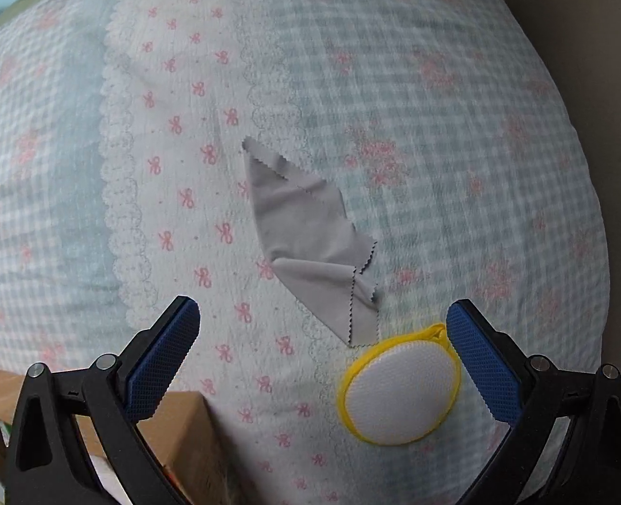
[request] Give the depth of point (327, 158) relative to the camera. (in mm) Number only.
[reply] 220
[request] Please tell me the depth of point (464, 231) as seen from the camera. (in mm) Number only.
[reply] 231
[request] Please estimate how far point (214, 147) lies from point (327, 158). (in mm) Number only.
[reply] 89
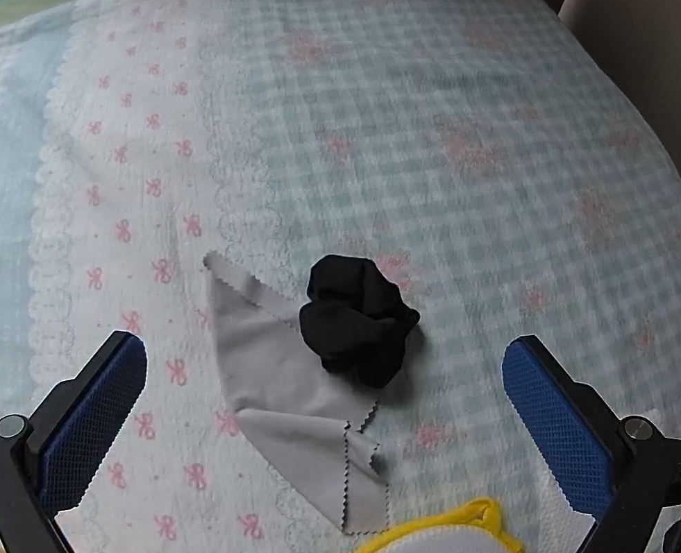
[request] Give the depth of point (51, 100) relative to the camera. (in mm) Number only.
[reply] 282
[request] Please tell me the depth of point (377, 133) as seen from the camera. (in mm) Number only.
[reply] 292
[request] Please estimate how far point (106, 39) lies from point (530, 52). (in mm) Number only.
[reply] 406
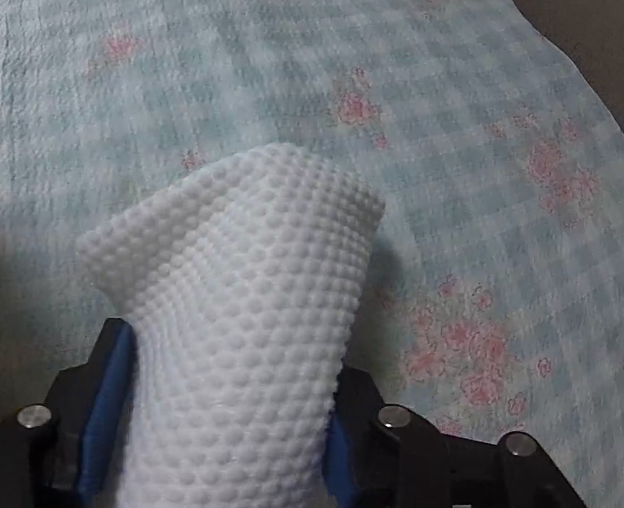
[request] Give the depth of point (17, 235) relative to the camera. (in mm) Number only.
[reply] 122
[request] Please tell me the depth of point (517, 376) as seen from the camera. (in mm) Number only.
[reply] 140
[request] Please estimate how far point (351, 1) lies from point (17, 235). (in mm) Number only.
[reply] 182
